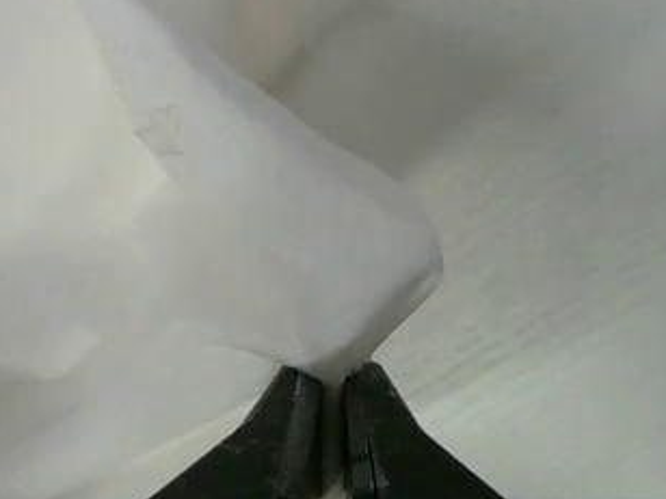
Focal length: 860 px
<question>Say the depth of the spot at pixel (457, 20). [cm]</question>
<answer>Maybe 16.3cm.</answer>
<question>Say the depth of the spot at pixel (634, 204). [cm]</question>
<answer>Maybe 17.0cm.</answer>
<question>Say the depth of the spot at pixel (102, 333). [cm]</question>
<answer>Maybe 21.7cm.</answer>
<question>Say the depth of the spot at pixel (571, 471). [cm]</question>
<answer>Maybe 20.3cm.</answer>
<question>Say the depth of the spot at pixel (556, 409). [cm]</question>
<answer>Maybe 19.6cm.</answer>
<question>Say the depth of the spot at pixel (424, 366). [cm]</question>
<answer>Maybe 19.8cm.</answer>
